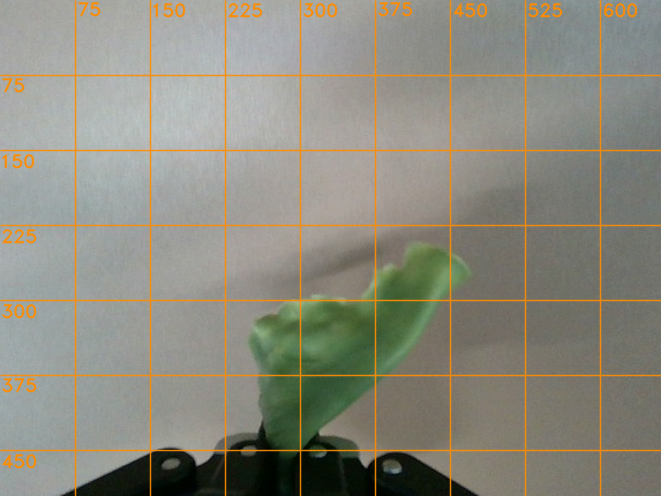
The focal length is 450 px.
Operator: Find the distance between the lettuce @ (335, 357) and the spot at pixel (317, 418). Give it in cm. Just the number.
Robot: 1.9
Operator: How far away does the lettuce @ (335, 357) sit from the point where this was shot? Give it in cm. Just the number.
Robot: 11.9
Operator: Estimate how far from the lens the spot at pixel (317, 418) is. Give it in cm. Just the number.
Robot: 12.2
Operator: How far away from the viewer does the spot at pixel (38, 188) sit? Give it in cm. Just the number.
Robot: 18.8
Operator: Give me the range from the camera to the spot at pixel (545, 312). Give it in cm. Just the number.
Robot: 18.6
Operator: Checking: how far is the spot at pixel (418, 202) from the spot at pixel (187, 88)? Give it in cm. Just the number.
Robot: 9.8
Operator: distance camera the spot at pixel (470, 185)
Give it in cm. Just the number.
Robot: 17.2
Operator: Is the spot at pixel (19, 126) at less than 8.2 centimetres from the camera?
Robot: Nope.
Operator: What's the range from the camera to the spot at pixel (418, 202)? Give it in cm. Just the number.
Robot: 17.5
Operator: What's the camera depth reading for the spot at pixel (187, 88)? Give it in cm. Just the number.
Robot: 16.9
